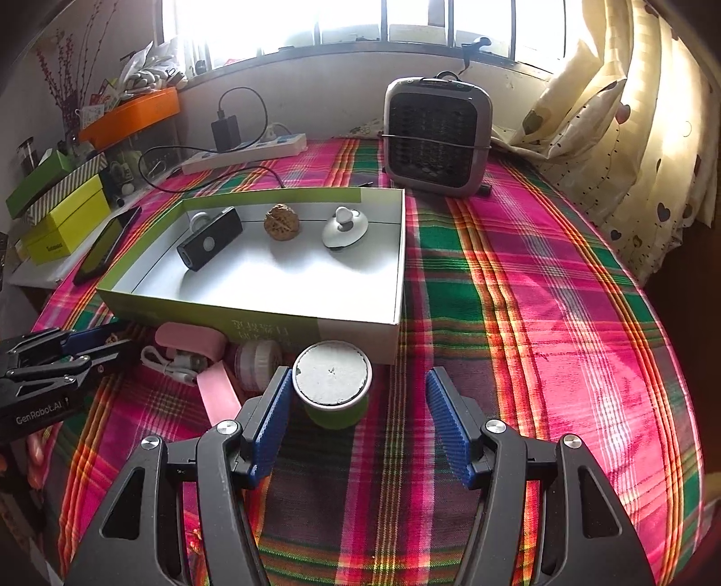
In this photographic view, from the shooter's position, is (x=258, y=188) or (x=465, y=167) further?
(x=258, y=188)

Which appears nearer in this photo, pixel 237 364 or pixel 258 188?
pixel 237 364

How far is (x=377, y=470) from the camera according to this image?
110 millimetres

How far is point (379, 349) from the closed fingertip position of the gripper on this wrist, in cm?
1.8

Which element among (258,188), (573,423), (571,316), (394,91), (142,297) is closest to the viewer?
(573,423)

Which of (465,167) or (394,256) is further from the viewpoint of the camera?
(465,167)

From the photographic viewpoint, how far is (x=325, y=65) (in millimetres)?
417

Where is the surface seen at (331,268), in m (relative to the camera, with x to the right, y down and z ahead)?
(-0.020, -0.025, 0.202)

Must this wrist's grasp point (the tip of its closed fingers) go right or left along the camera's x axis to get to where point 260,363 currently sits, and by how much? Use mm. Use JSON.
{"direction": "left", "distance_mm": 47}

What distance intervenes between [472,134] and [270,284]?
0.233 m

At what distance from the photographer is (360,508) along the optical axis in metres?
0.097

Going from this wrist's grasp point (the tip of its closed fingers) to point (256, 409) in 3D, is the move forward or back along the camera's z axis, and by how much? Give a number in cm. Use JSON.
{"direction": "back", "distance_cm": 4.3}

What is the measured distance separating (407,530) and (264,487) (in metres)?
0.068

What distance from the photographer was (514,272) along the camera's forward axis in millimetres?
196

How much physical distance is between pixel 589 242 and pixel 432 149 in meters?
0.211

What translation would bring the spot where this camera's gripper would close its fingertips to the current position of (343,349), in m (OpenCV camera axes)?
(-0.008, -0.016, -0.007)

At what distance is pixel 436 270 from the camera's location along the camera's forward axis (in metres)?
0.201

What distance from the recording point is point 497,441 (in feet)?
0.222

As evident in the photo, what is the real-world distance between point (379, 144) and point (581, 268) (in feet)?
1.305

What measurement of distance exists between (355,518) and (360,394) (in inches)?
2.32

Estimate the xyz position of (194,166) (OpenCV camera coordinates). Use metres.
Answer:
(-0.321, -0.267, 0.426)

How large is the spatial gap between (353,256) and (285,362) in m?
0.099

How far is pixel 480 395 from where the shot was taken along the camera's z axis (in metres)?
0.132

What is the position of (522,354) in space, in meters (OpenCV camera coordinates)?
(0.100, 0.032, 0.146)

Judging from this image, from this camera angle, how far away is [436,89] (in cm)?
20.6

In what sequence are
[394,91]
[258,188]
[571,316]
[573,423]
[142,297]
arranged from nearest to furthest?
[573,423] → [142,297] → [571,316] → [394,91] → [258,188]

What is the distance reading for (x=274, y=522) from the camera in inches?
3.60
